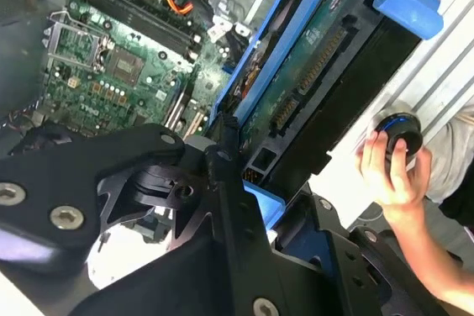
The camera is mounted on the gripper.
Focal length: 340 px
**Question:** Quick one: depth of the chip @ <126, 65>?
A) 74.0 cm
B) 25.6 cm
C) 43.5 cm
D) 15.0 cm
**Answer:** C

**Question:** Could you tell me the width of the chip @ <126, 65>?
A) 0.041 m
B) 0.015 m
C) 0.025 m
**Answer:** A

